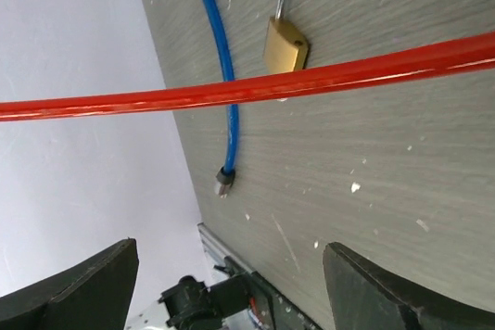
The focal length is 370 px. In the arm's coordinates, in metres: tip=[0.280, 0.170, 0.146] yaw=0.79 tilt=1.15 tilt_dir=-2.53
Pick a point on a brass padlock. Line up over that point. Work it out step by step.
Brass padlock: pixel (286, 44)
Going straight down, the gripper lands at: (465, 168)
Offset right in the picture ≈ -0.155 m
Offset up in the picture ≈ 0.022 m
Picture right, in the arm's axes = (cos(yaw), sin(yaw)) = (cos(0.79), sin(0.79)) = (0.704, 0.710)
Picture up, in the arm's axes = (-sin(yaw), cos(yaw)) = (-0.710, 0.704)
Move = offset right × picture right + offset up × picture up = -0.155 × (0.704, 0.710) + 0.022 × (-0.710, 0.704) = (-0.125, -0.095) m
Goal = tip + move = (0.280, 0.170) + (-0.125, -0.095) = (0.155, 0.075) m
Distance to move = √((-0.125)² + (-0.095)²) = 0.157 m
Already lined up (within 0.02 m)? 0.157 ≥ 0.02, so no
